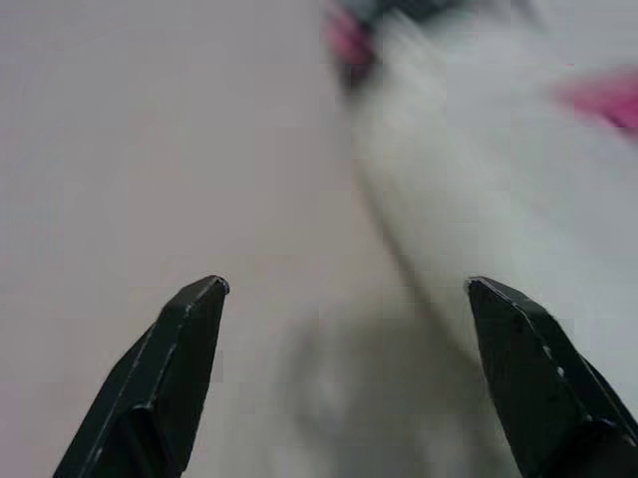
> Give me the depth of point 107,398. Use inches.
Around 2.6 in.
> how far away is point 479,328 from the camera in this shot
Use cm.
Depth: 10.6 cm.
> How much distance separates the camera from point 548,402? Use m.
Estimated at 0.073 m.
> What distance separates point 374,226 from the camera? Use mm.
274 mm from the camera.
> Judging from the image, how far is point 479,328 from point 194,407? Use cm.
Looks like 7.2 cm.
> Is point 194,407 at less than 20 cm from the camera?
Yes
